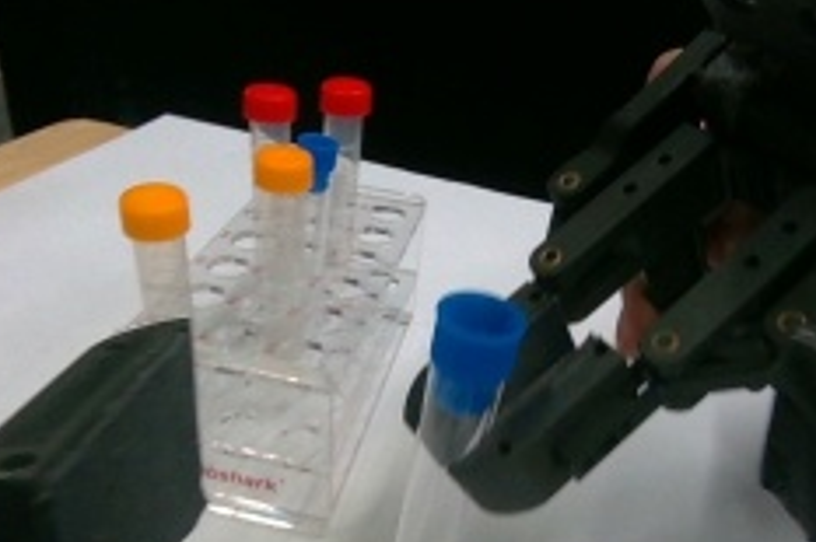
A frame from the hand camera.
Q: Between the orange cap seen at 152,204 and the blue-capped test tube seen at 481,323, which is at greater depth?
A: the orange cap
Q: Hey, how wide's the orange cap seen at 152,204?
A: roughly 2.0 cm
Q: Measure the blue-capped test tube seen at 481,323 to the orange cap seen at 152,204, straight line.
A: roughly 13.5 cm
